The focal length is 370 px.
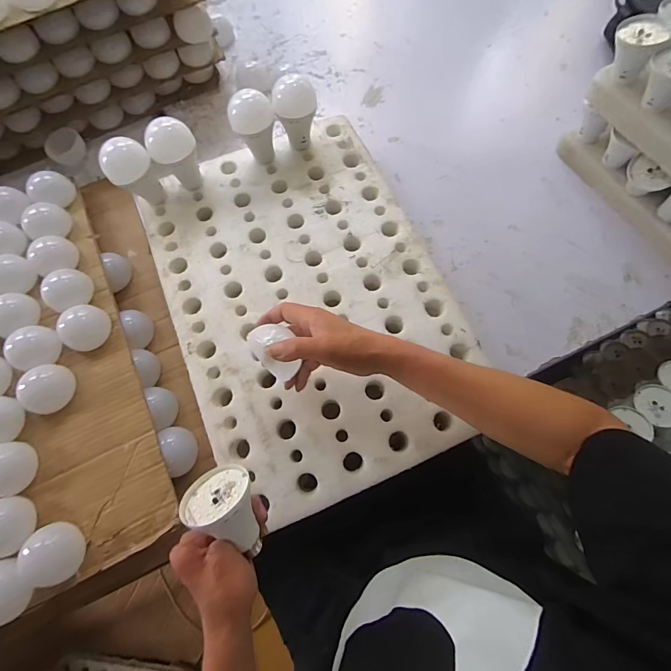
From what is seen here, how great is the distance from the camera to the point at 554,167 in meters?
0.67

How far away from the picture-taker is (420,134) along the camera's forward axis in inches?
27.89

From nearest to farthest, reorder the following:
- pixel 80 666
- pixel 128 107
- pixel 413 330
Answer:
pixel 413 330
pixel 128 107
pixel 80 666

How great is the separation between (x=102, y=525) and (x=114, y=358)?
0.22 metres

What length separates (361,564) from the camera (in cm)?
50.6

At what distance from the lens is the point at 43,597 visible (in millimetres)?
449

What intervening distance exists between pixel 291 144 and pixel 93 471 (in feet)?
1.83

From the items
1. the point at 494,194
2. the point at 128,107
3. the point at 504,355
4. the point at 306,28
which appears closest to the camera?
the point at 504,355

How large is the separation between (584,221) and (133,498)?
80.1cm

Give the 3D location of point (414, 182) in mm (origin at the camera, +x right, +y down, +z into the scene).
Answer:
(144, -278, 676)

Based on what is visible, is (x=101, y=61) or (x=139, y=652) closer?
(x=101, y=61)

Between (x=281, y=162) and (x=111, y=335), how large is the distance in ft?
1.23

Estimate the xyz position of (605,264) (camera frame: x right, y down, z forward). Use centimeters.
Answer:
(44.0, -11.5, 60.7)

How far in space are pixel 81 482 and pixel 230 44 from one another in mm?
881

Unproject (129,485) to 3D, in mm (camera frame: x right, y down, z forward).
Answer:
(-264, 193, 476)

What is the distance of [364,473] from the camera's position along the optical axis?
447 millimetres

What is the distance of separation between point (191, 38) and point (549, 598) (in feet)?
3.10

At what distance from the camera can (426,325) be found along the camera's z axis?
0.51 m

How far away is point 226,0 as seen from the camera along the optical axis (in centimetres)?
85.3

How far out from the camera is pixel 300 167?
0.60m

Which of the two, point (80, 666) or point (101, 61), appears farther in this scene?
point (80, 666)

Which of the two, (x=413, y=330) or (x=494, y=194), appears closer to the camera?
(x=413, y=330)

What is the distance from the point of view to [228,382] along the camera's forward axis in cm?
49.0
